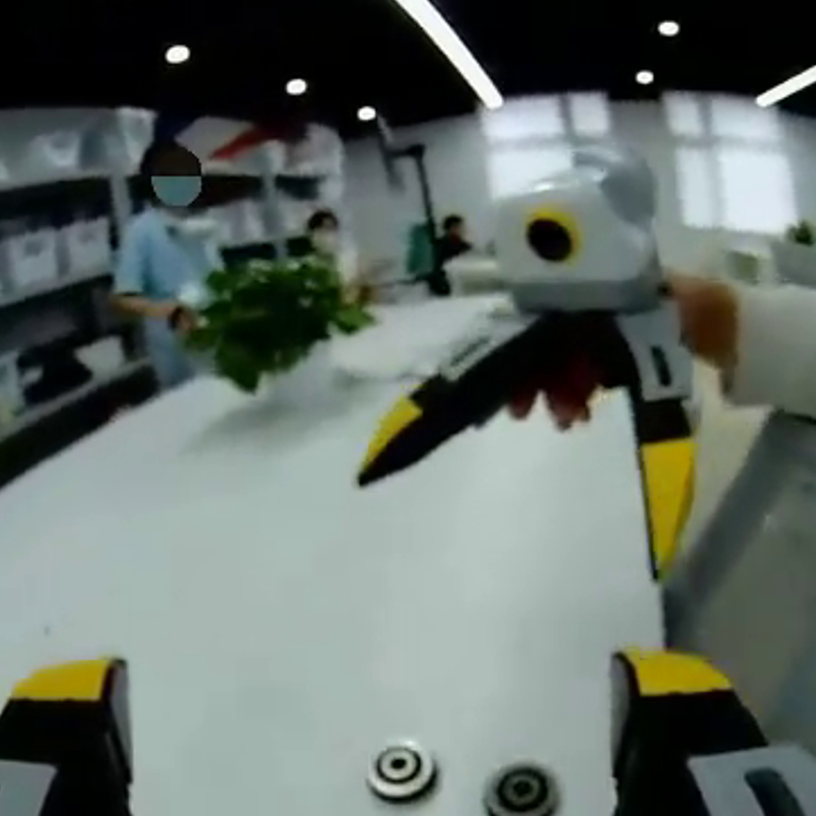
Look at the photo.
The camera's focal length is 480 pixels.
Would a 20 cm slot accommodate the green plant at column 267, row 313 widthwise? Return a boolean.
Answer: False
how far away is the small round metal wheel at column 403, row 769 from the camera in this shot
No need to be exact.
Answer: 24 cm.
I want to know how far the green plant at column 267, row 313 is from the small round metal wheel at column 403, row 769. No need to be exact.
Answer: 75 cm.
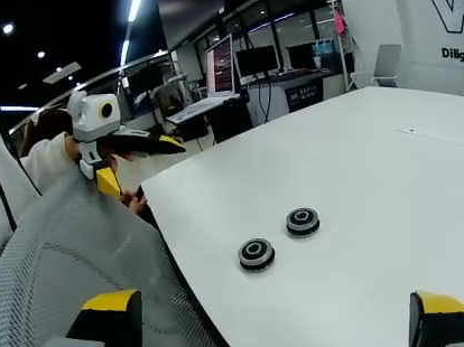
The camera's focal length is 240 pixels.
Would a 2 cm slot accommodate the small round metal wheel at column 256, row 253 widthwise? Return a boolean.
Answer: False
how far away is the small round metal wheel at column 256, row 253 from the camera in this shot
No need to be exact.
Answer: 27 cm.
